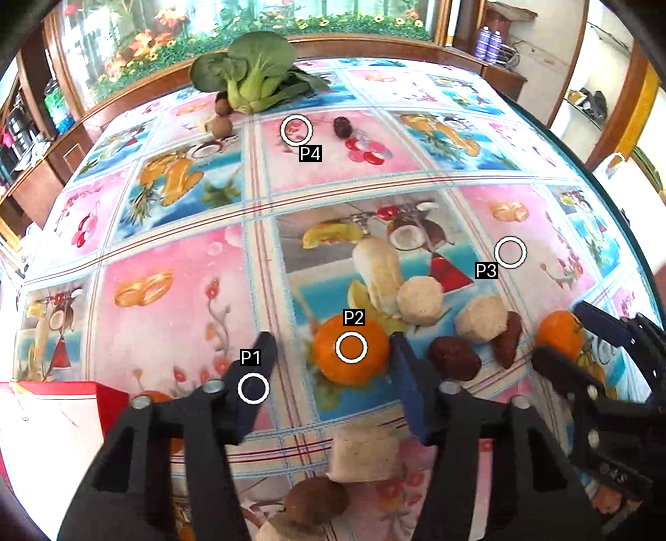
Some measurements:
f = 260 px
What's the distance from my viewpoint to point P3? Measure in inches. 6.0
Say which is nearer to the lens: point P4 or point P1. point P1
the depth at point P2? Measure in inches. 3.9
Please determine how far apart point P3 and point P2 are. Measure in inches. 5.6
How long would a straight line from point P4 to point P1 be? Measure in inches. 9.0
